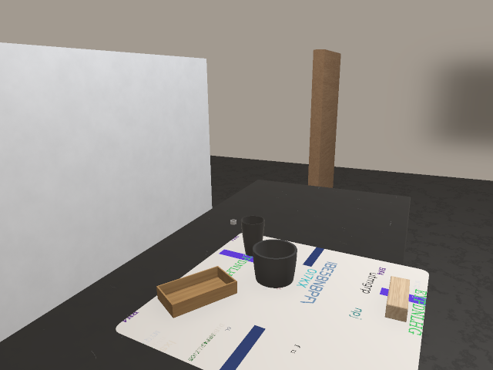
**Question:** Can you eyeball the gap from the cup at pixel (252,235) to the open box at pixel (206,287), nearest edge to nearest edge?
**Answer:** 99 millimeters

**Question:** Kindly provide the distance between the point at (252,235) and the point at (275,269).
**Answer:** 126 millimeters

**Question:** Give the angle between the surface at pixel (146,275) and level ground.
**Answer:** 0°

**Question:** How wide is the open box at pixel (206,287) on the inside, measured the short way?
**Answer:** 61 millimeters

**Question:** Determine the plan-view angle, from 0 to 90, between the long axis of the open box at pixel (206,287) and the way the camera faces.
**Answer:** 56°

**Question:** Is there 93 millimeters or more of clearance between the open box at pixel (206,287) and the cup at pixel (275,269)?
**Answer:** no

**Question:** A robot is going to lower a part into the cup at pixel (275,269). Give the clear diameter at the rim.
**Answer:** 74 millimeters

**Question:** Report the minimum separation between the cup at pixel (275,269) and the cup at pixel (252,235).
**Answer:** 45 millimeters

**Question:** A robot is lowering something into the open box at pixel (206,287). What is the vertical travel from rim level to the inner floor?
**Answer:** 22 millimeters

